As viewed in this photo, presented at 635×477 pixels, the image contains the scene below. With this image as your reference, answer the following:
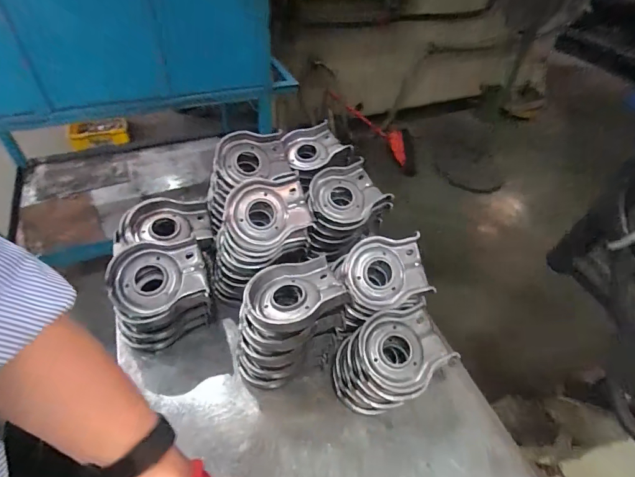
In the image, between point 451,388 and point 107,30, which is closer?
point 451,388

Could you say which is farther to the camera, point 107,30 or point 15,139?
point 15,139

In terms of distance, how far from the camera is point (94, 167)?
1.73 meters

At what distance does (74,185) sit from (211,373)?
1568 millimetres

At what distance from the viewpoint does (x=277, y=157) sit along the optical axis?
25.26 inches

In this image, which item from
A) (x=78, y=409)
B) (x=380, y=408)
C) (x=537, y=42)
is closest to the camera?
(x=78, y=409)

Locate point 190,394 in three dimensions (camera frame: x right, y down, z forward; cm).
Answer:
(-18.4, 22.4, 52.2)

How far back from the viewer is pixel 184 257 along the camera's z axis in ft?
1.74

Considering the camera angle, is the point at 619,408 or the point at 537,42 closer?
the point at 619,408

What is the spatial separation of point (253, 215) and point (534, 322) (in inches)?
53.69

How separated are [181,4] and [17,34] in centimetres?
42.9

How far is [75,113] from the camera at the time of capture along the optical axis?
1.02 m

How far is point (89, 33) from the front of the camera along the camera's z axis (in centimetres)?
105.0

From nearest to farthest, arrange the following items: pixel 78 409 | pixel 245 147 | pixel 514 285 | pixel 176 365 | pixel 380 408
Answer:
1. pixel 78 409
2. pixel 380 408
3. pixel 176 365
4. pixel 245 147
5. pixel 514 285

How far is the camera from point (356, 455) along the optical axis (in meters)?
0.49

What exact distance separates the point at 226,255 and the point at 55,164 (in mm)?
1647

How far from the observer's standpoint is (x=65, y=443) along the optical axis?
0.974 ft

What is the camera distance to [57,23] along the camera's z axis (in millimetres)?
1008

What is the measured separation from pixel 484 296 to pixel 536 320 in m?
0.20

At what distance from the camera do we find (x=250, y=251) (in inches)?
21.59

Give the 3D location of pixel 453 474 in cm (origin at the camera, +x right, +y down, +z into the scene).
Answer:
(18.5, 32.1, 49.2)

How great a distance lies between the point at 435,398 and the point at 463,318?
1.06 metres

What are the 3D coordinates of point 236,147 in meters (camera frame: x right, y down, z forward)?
(-0.140, -0.156, 0.622)
